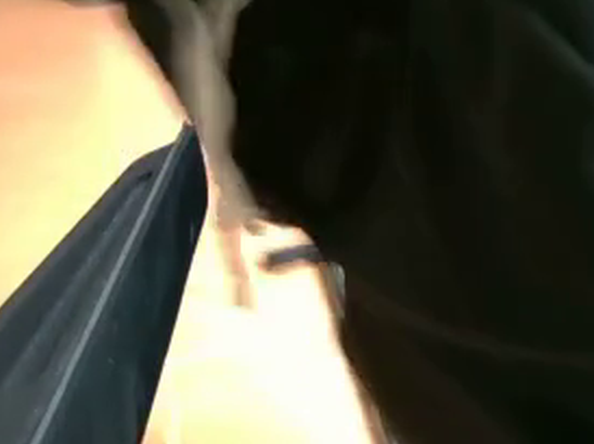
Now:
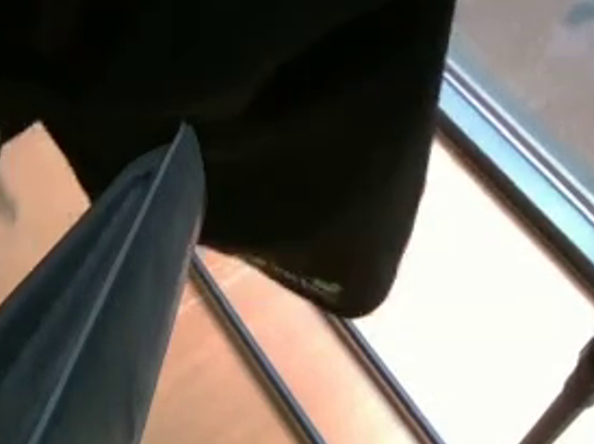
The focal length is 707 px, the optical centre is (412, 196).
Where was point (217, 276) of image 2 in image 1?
hidden
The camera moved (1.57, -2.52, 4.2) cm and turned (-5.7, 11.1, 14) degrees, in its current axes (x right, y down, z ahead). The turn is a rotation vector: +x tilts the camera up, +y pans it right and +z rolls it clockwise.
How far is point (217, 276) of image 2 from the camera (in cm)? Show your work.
Match in image 1: hidden, so can't triangulate
Depth ≈ 136.8 cm
